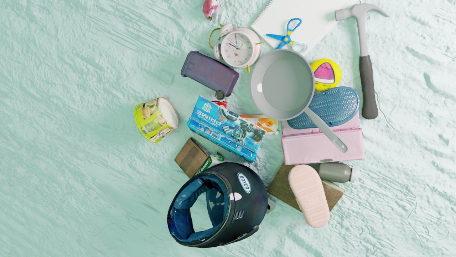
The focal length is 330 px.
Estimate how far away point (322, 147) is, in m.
0.943
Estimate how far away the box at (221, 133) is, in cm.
103.5
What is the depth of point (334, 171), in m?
0.957
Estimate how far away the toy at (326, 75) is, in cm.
91.5
